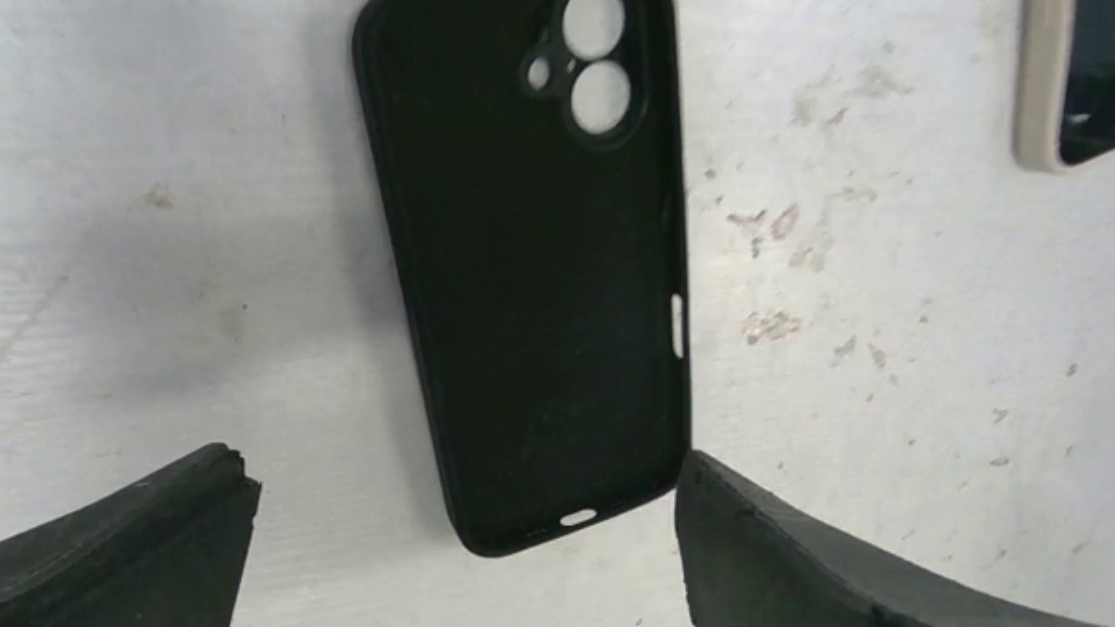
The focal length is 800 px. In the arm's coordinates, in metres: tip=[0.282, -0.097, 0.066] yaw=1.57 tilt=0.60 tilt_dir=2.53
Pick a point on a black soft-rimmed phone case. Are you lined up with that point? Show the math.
Black soft-rimmed phone case: at (535, 207)
Going straight down, the gripper lands at: (377, 350)
Error right in the image ≈ 0.041 m
Error up in the image ≈ 0.034 m
Image right, in the arm's axes = (cos(yaw), sin(yaw)) = (cos(1.57), sin(1.57)) = (0.001, 1.000)
Image up, in the arm's axes = (-sin(yaw), cos(yaw)) = (-1.000, 0.001)
Move = error right · image right + error up · image up = 0.041 · (0.001, 1.000) + 0.034 · (-1.000, 0.001) = (-0.034, 0.041) m
Goal = tip + move = (0.282, -0.097) + (-0.034, 0.041) = (0.248, -0.056) m
Distance to move = √((-0.034)² + 0.041²) = 0.053 m
Lined up (within 0.02 m)? 0.053 ≥ 0.02, so no
